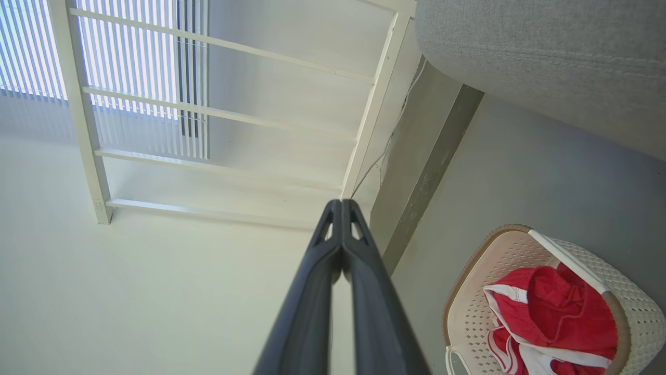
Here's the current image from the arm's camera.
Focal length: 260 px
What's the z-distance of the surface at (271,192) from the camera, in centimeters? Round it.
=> Close to 106 cm.
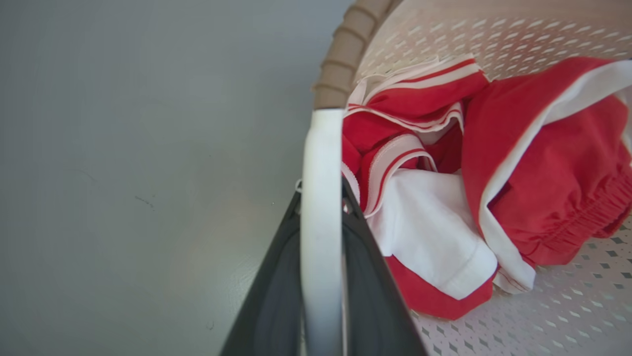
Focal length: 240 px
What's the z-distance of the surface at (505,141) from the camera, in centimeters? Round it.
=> Close to 12 cm.
